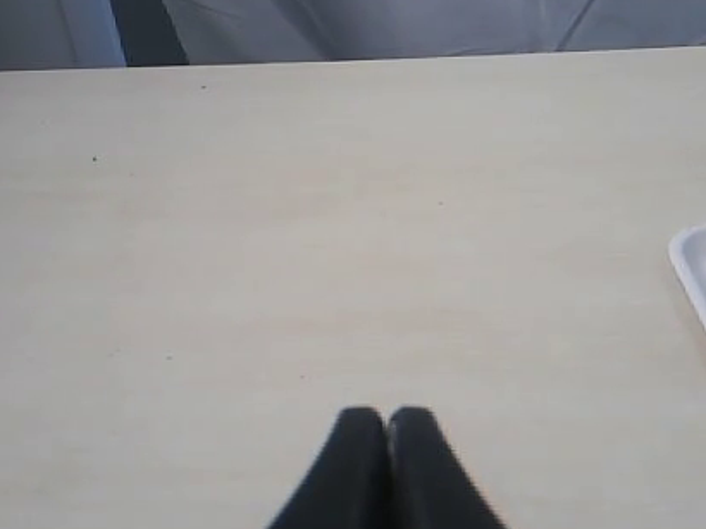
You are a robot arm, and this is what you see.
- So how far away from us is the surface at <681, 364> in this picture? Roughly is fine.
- 37 centimetres
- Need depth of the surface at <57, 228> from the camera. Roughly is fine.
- 49 centimetres
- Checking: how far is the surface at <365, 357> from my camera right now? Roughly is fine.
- 39 centimetres
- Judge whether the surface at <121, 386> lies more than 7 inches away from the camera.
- Yes
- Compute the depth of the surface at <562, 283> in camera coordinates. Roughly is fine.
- 42 centimetres
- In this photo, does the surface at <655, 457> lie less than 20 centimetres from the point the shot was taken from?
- No
